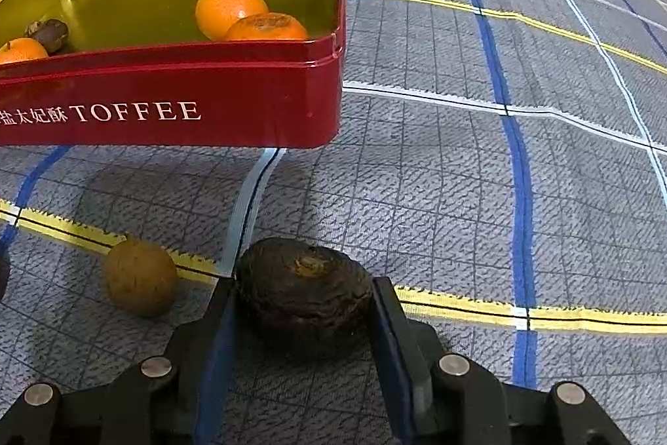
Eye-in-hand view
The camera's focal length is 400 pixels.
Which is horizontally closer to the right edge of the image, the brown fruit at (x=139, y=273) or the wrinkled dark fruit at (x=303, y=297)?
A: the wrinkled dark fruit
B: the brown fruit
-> A
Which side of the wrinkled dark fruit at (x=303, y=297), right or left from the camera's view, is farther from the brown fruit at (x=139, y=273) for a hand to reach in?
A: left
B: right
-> B
